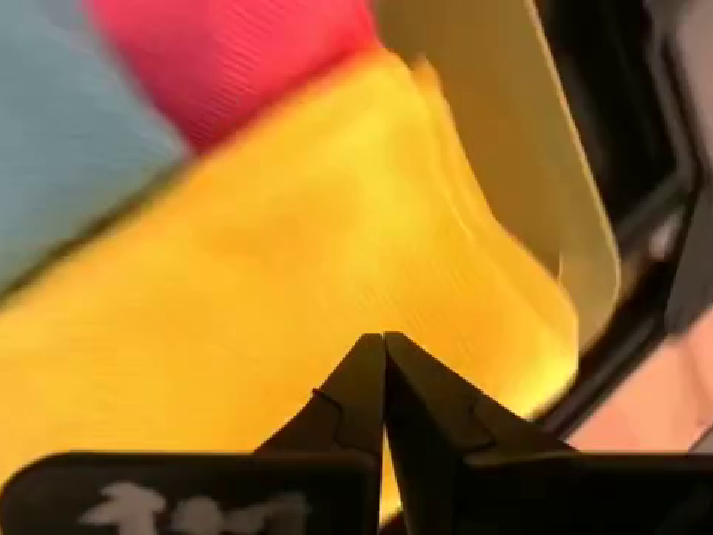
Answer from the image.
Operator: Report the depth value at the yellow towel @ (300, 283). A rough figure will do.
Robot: 17 centimetres.
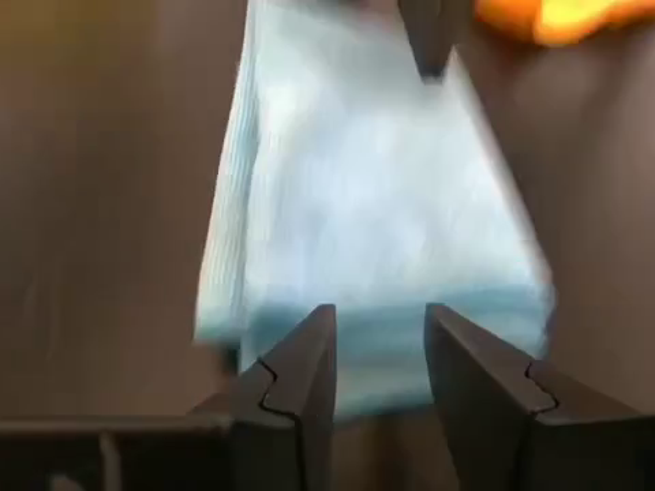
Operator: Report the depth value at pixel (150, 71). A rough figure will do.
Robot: 21 centimetres.
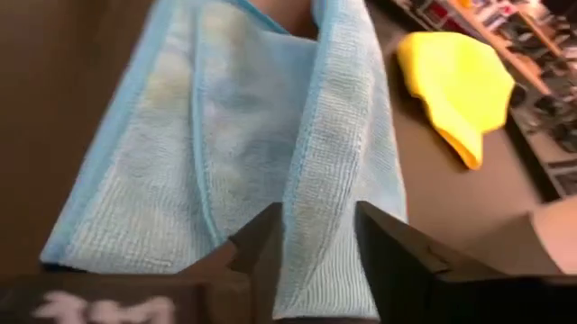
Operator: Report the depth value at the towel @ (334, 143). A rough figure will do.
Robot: 14 centimetres.
